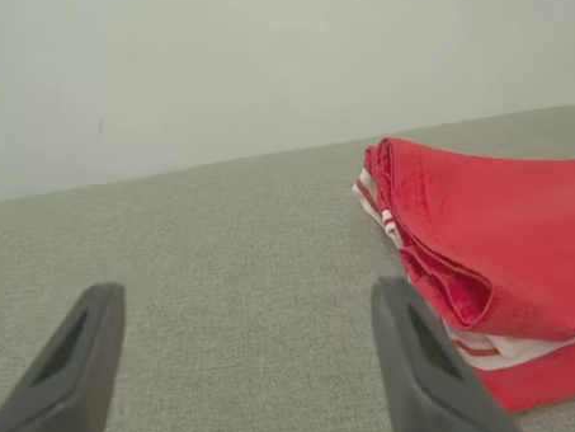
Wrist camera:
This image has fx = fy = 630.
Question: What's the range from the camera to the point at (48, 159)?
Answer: It's about 25.2 inches away.

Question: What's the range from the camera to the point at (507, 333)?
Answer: It's about 9.3 inches away.

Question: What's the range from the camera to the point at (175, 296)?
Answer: It's about 12.6 inches away.

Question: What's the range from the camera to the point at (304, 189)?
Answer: It's about 16.2 inches away.

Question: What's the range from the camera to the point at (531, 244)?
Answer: It's about 10.2 inches away.

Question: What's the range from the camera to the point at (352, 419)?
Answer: It's about 9.4 inches away.

